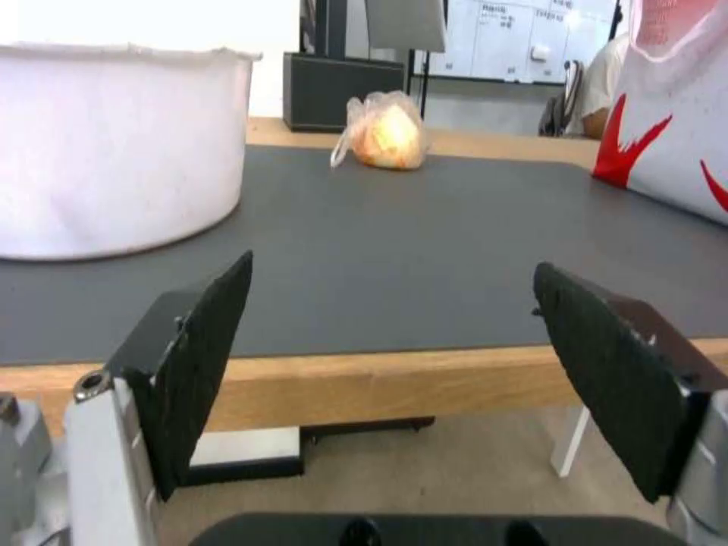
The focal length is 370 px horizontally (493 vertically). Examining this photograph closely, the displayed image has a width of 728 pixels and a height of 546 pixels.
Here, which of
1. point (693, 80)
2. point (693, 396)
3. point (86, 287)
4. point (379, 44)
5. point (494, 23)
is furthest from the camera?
point (494, 23)

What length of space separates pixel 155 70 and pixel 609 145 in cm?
52.8

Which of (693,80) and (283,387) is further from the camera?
(693,80)

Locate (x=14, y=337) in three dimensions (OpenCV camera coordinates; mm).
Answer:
(-173, 23, 180)

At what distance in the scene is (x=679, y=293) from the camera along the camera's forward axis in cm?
27.1

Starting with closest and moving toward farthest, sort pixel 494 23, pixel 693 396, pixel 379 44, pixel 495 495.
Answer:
pixel 693 396 < pixel 495 495 < pixel 379 44 < pixel 494 23

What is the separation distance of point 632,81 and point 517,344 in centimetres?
38.4

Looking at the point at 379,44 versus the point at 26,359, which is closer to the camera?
the point at 26,359

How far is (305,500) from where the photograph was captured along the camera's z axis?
3.358 ft

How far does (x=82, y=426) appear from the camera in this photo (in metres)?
0.068

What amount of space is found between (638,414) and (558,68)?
340.0 centimetres

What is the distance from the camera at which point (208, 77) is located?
0.231 meters

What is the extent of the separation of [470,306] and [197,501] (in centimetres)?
102.8

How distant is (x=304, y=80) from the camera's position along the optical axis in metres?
0.611

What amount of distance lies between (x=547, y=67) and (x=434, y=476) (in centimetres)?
272.4

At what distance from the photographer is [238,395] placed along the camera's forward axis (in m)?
0.176

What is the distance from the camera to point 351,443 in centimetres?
117.5

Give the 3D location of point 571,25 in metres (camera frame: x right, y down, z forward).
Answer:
(1.591, -1.439, 2.800)

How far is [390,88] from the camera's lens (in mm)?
663

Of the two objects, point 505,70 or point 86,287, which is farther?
point 505,70

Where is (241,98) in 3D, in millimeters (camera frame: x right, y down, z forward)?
(-90, -97, 270)

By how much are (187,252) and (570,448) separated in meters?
1.237

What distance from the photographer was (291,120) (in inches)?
24.76
